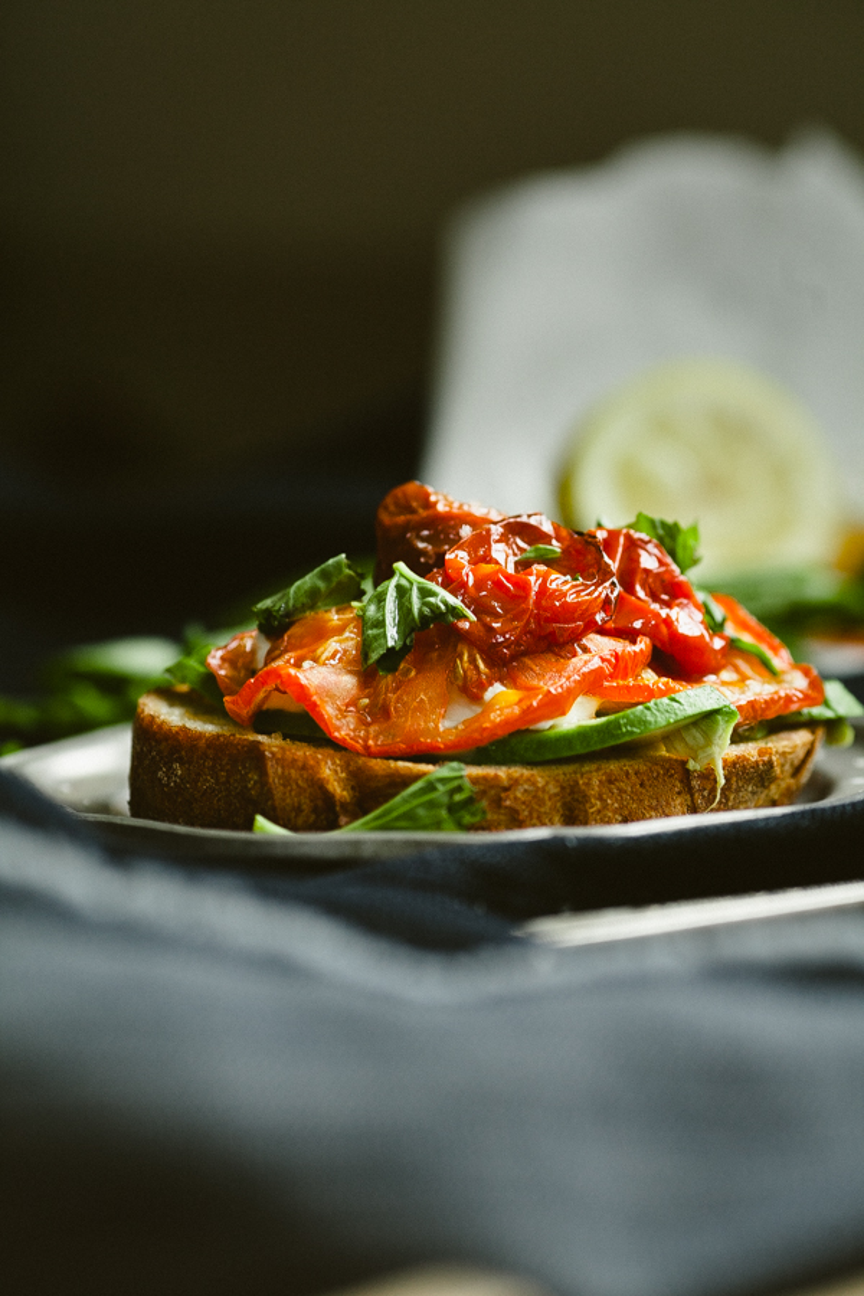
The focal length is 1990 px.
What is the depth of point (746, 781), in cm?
37.4
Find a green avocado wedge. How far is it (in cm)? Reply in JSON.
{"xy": [631, 725], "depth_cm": 35.3}
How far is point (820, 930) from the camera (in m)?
0.306
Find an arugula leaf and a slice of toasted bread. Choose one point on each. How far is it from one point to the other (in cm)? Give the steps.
Arugula leaf: pixel (416, 807), depth ≈ 34.2 cm
Slice of toasted bread: pixel (349, 782), depth ≈ 35.4 cm
Difference across the image ≈ 1.3 cm
Depth difference = 35.4 - 34.2 = 1.2 cm
Distance = √(difference across the image² + depth difference²) = √(1.3² + 1.2²) = 1.8 cm
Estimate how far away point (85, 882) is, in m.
0.309
